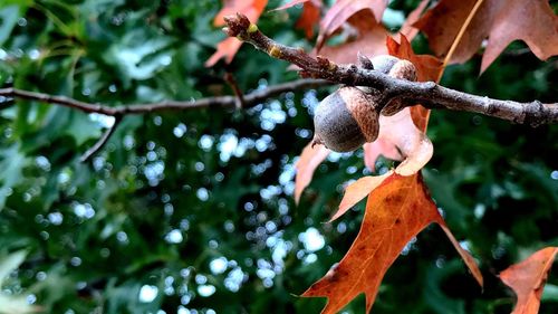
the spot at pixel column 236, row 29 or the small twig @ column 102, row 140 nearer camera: The spot at pixel column 236, row 29.
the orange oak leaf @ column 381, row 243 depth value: 0.259 m.
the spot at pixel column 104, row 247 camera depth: 0.474 m.
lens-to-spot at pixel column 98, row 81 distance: 0.429 m.
